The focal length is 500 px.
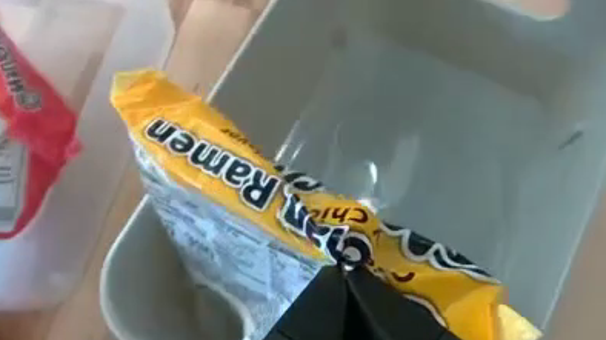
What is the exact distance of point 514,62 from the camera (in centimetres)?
25.1

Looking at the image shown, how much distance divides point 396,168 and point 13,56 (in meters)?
0.168

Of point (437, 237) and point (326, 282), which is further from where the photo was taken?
point (437, 237)

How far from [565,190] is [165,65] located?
8.54 inches

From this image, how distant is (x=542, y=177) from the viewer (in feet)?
0.792

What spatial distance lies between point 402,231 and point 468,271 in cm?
1.7

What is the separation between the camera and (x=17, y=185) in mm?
179

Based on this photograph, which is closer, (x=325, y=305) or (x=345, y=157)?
(x=325, y=305)

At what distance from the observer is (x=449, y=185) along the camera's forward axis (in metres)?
0.242

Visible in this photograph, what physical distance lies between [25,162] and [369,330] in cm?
14.9

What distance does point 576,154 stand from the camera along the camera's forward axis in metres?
0.244

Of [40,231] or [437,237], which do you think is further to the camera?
[437,237]

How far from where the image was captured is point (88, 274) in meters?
0.238

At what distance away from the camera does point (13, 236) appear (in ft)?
0.612

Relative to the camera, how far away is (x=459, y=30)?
0.255m

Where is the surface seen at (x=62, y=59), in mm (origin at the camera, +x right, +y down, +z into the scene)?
(-136, -62, 285)

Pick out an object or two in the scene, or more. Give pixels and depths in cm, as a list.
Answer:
- grey bin (577, 123): 24.8 cm
- yellow ramen packet (316, 223): 10.7 cm

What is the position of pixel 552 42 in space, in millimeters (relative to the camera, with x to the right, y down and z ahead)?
(115, -58, 231)
